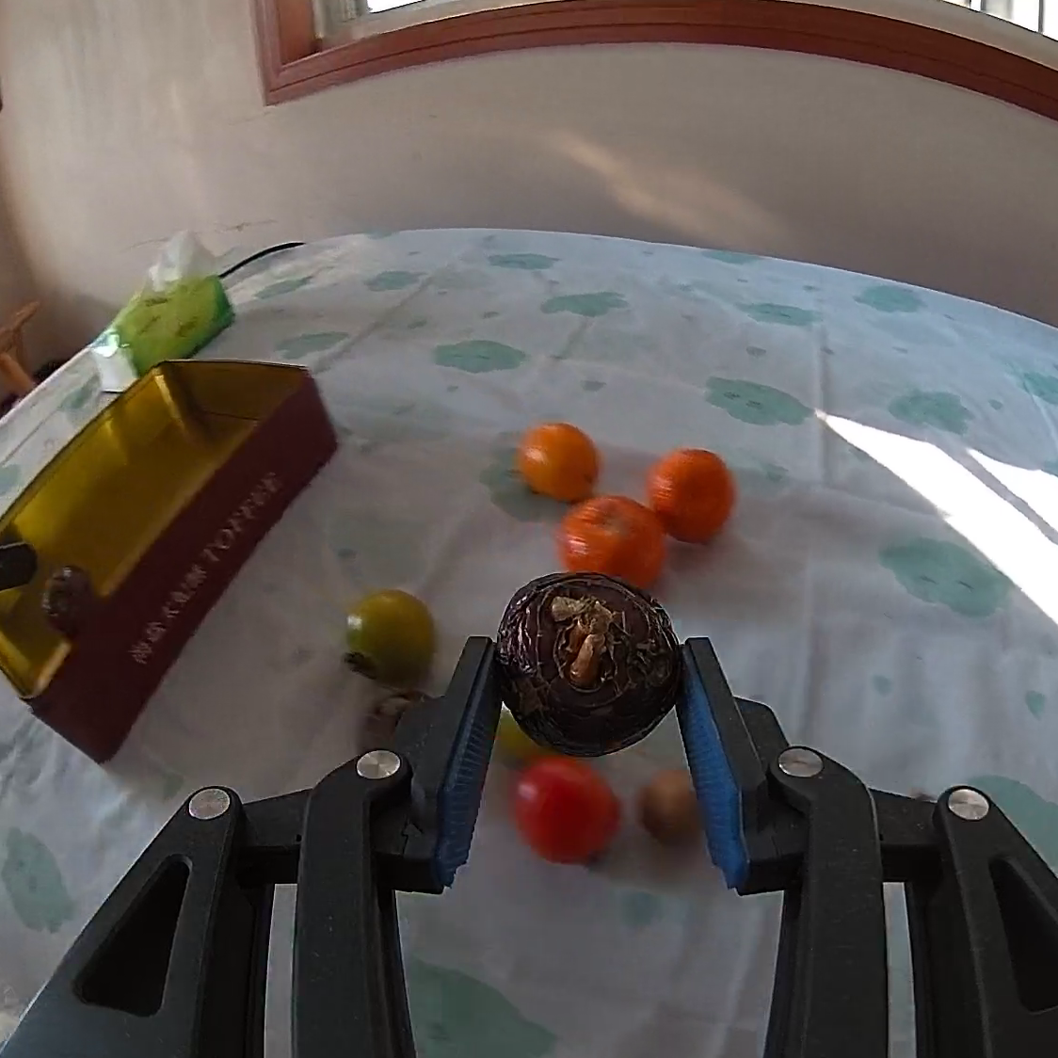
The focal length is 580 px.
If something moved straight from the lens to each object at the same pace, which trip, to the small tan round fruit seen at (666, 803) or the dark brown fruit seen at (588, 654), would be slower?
the small tan round fruit

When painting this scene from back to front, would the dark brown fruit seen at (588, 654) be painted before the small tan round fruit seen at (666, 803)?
no

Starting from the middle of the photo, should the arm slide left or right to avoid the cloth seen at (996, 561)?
left

